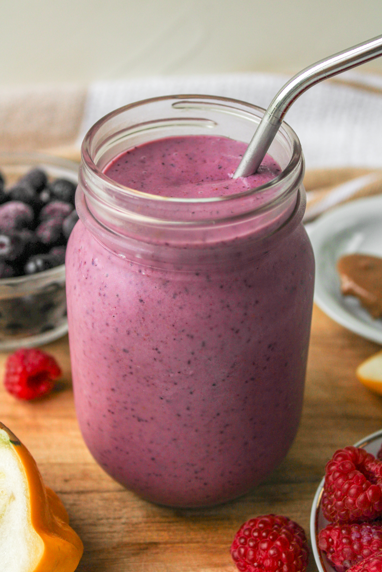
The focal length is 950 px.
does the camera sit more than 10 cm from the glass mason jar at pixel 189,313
Yes

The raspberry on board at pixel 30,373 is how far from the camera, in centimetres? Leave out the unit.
39.1

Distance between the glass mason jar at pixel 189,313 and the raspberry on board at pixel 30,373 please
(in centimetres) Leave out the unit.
12.5

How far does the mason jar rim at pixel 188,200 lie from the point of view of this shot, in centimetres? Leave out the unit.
27.6

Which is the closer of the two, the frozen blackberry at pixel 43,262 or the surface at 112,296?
surface at 112,296

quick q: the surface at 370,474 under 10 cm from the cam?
No

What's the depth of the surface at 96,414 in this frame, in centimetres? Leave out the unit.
32.7

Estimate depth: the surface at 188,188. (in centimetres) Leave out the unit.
30.0

